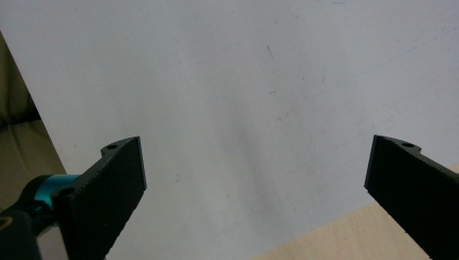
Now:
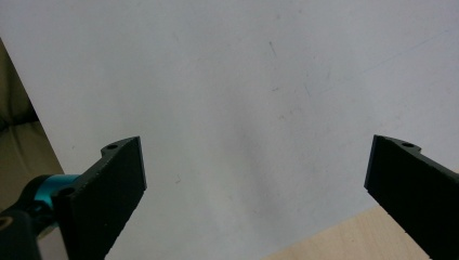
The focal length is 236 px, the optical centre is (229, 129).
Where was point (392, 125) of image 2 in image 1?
[384, 127]
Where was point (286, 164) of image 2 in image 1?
[282, 164]
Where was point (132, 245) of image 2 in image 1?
[132, 242]
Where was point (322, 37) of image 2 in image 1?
[317, 42]
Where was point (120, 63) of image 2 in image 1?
[121, 65]
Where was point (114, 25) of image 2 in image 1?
[115, 28]
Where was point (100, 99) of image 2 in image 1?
[101, 99]
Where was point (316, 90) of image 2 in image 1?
[312, 93]
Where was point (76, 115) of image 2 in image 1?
[77, 115]
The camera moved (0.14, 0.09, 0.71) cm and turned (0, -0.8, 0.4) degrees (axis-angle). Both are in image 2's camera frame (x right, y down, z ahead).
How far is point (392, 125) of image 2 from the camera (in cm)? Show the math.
Match in image 1: (384, 127)
Lens distortion: small
With the camera's turn undone = (384, 127) rotated by (0, 0.8, -0.4) degrees = (389, 126)
Shift in x = 389 − 392 = -3 px, too small to triangulate
Depth by eye ≈ 22.7 cm
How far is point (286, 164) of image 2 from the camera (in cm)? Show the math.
Match in image 1: (282, 164)
Lens distortion: small
With the camera's turn undone = (282, 164) rotated by (0, 0.8, -0.4) degrees = (286, 164)
Shift in x = 286 − 286 = 0 px, too small to triangulate
Depth by eye ≈ 22.8 cm
